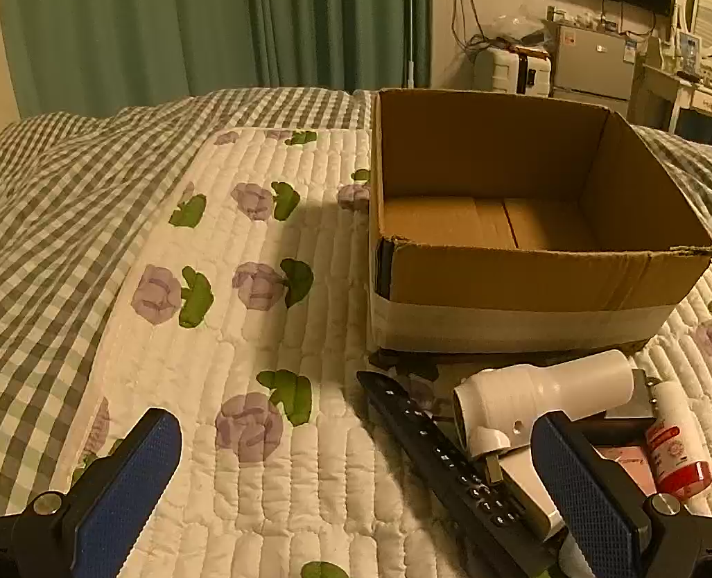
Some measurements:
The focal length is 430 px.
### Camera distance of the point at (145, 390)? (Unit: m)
0.212

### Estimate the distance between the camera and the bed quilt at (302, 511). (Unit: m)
0.191

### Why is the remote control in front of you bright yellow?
The remote control isn't yellow; it is black.

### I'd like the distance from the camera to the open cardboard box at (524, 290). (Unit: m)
0.216

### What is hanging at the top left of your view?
A green curtain.

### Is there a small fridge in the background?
Yes, there is.

